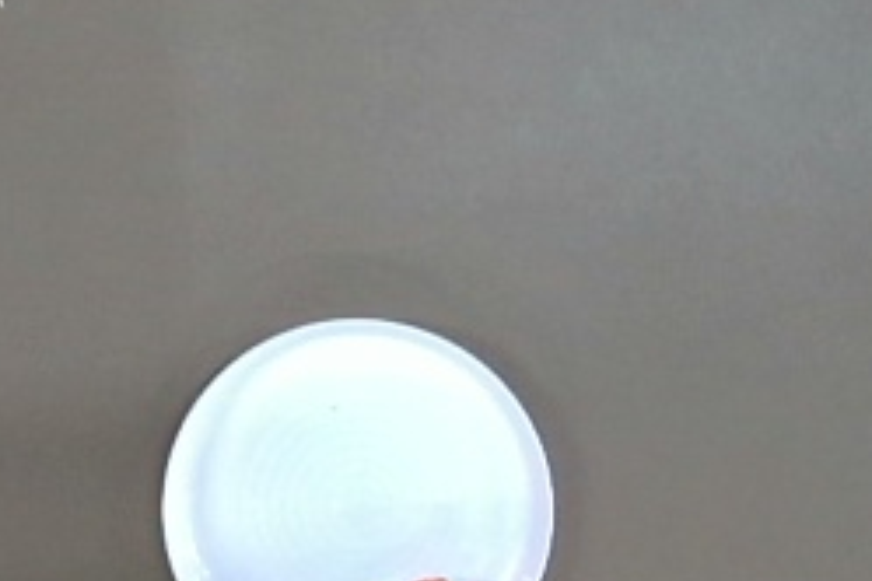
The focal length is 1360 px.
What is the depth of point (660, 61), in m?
0.63
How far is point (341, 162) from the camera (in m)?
0.64
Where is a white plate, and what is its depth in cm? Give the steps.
Location: (351, 463)
Edge pixels: (162, 511), (551, 511)
Size in the image = 551 - 162 = 389 px
True size ≈ 18.5 cm
Depth = focal length * true size / size in the image = 1360 * 18.5 / 389 = 64.7 cm
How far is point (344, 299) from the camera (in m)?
0.65
